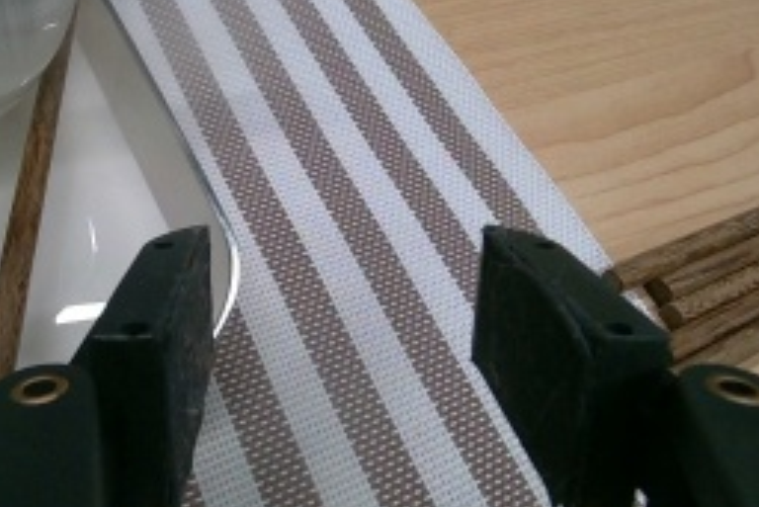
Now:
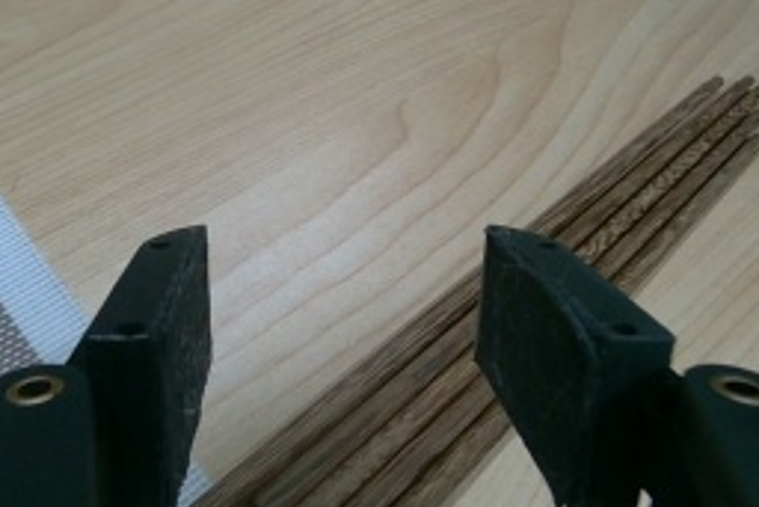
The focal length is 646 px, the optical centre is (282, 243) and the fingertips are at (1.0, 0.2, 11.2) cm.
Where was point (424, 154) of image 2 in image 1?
out of view
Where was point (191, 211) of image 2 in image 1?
[582, 84]
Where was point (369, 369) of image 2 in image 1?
[743, 220]
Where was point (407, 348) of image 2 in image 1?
out of view
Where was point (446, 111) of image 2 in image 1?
out of view
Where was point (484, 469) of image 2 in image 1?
out of view
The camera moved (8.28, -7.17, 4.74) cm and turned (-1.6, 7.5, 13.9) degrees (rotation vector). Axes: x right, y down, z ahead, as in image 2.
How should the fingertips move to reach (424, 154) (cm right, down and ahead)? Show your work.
Match in image 1: out of view, so can't triangulate
Depth by eye: about 20.6 cm
Right of the camera = (x - centre x) * depth / focal length = (424 - 282) * 20.6 / 646 = 4.5 cm
Down from the camera = (y - centre y) * depth / focal length = (154 - 243) * 20.6 / 646 = -2.8 cm
Offset = (right, down, depth) - fingertips = (4.5, -2.8, 20.6) - (1.0, 0.2, 11.2) = (3.5, -3.0, 9.4) cm
Between the fingers? no
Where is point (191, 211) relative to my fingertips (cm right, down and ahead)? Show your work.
Match in image 1: (582, 84)
Lens distortion: small
Corrected for the turn = (582, 84) rotated by (1.6, -7.5, -13.9) degrees = (441, 17)
Disparity in x = 441 - 191 = 250 px
Pixels from centre = 441 - 282 = 159 px
Depth = (focal length * move right - pixels from centre * move ahead) / disparity = (646 * 8.28 - 159 * 4.74) / 250 = (5348.88 - 753.66) / 250 = 4595.22 / 250 = 18.4 cm
Right of the camera = (x - centre x) * depth / focal length = (191 - 282) * 18.4 / 646 = -2.6 cm
Down from the camera = (y - centre y) * depth / focal length = (211 - 243) * 18.4 / 646 = -0.9 cm
Offset = (right, down, depth) - fingertips = (-2.6, -0.9, 18.4) - (1.0, 0.2, 11.2) = (-3.6, -1.1, 7.2) cm
Between the fingers? no
